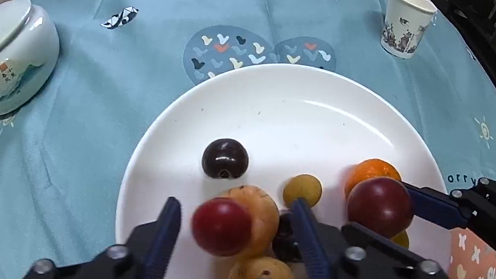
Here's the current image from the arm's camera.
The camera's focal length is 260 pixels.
**Question:** If you stood facing the lens, would the paper cup be on your right compared to the small yellow fruit seen at (302, 190)?
[a] yes
[b] no
**Answer:** [b] no

**Question:** Sliding the paper cup straight sideways out of the frame, which way is the longer trip, left or right?
[a] right
[b] left
**Answer:** [b] left

**Question:** If you extend the line from the small yellow fruit seen at (302, 190) through the small red plum seen at (221, 226) beyond the small red plum seen at (221, 226), does it keep heading left or right horizontally?
[a] left
[b] right
**Answer:** [a] left

**Question:** If the robot collected items in top-down order as shown in the photo, which of the dark plum seen at (225, 159) or the small red plum seen at (221, 226) would be collected earlier?
[a] the dark plum
[b] the small red plum
**Answer:** [a] the dark plum

